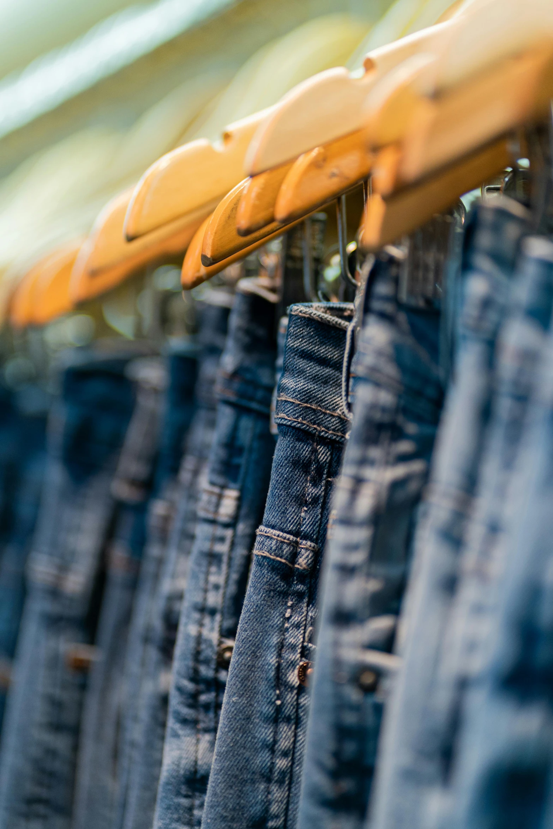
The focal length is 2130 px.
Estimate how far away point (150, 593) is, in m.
0.792
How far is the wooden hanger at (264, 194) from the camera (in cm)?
67.4
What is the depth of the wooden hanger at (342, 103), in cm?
66.6
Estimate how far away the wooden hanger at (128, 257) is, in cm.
75.6
